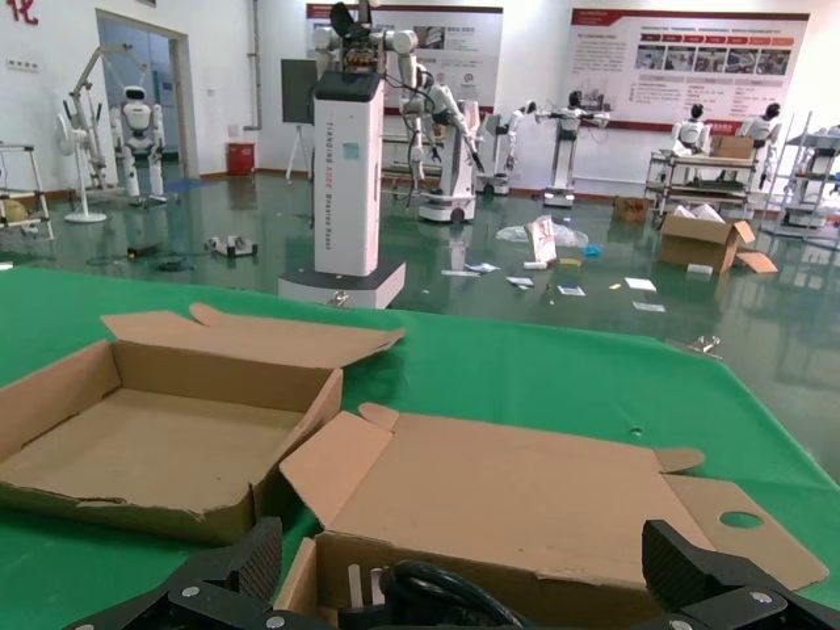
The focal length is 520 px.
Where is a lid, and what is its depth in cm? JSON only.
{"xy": [284, 341], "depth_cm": 60.6}
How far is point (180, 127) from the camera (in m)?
6.706
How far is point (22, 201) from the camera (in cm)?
473.0
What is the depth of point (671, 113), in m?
6.432
